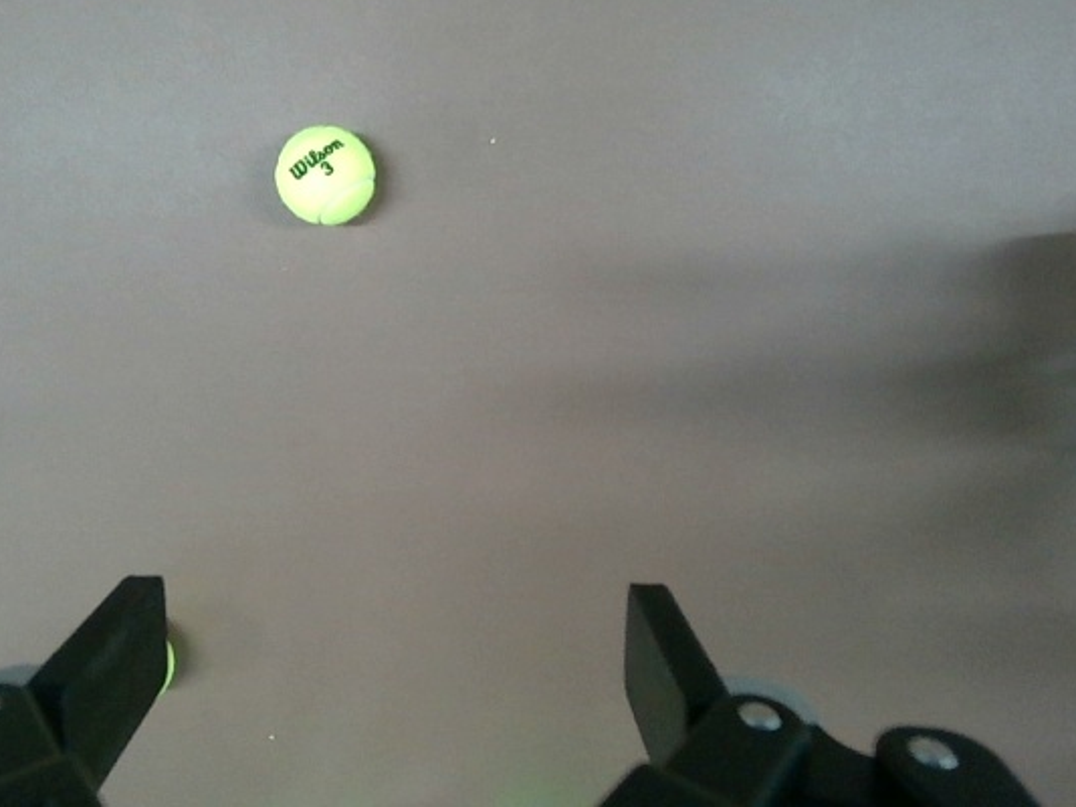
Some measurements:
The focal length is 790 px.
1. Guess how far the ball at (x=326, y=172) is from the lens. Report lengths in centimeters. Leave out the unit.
52.3
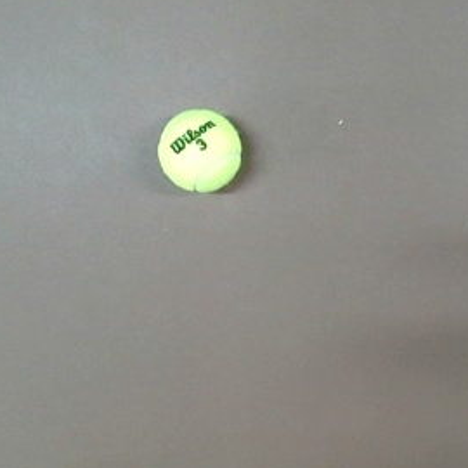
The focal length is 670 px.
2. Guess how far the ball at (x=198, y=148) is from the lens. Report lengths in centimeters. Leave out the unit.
53.6
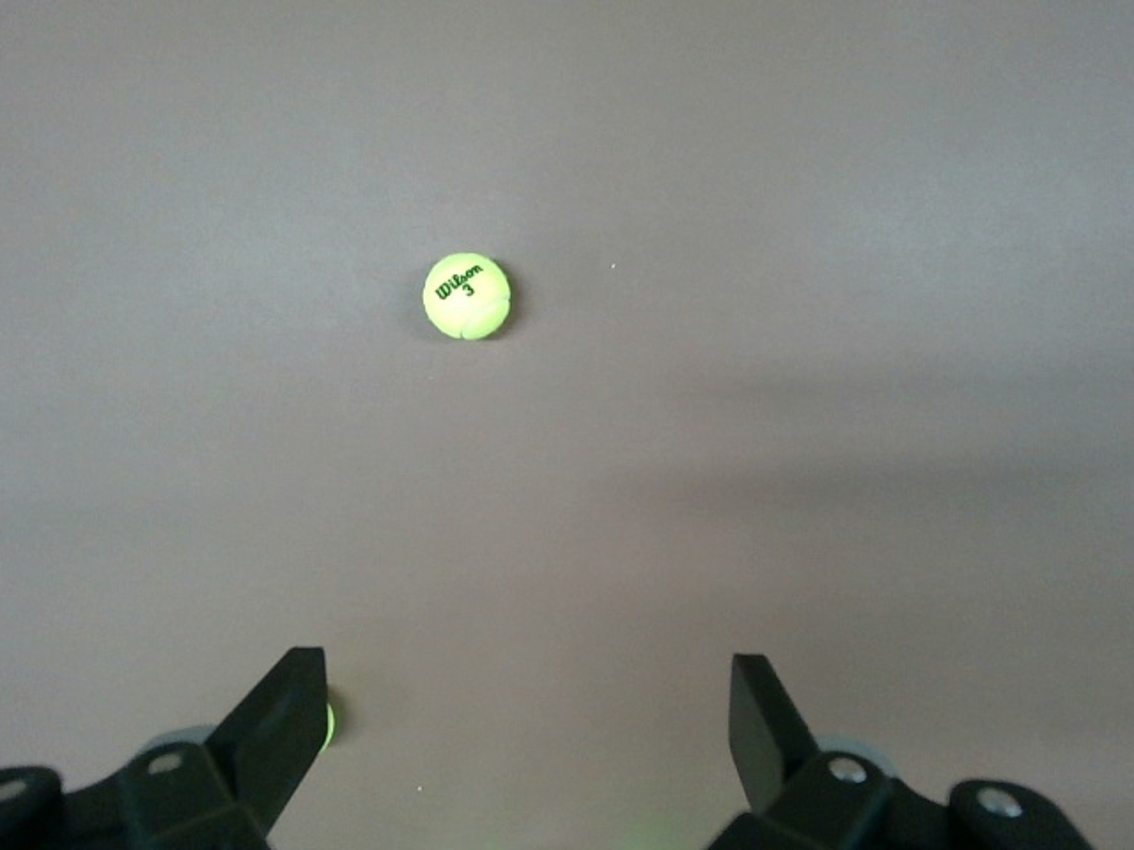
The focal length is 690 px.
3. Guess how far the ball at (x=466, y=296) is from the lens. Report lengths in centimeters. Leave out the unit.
52.5
